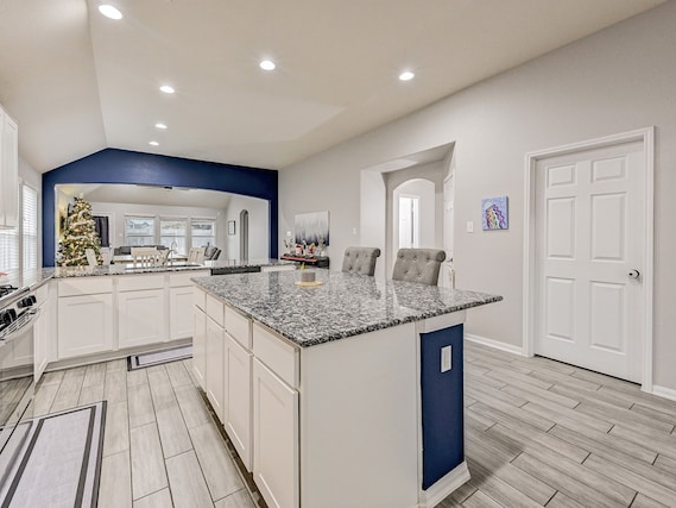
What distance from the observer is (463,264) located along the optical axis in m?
3.94

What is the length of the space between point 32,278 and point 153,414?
1.59 metres

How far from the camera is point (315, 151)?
20.7 feet

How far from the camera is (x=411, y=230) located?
258 inches

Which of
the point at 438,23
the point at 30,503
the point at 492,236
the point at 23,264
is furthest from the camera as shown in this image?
the point at 23,264

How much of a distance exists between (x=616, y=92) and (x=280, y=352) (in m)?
3.36

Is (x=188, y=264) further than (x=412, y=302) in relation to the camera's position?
Yes

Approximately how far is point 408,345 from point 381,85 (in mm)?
3184

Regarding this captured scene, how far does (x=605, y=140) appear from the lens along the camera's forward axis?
2861 millimetres

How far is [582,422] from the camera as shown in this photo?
222 centimetres

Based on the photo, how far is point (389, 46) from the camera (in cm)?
300

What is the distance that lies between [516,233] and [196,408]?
3276mm

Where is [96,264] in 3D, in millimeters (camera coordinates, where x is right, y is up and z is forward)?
(-3101, -138, 4267)

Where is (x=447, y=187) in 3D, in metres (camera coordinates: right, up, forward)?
(1.44, 0.88, 4.52)

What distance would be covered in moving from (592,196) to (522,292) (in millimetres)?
1041

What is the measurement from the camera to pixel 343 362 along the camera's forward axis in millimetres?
1285

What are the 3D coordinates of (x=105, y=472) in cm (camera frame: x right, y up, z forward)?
(-122, -115, 174)

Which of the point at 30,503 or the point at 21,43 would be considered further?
the point at 21,43

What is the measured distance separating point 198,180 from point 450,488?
21.5 ft

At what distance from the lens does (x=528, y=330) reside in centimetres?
336

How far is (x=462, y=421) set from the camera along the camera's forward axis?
1.72m

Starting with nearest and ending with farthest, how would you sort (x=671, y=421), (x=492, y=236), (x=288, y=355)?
(x=288, y=355) < (x=671, y=421) < (x=492, y=236)

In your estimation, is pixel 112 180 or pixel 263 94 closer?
pixel 263 94
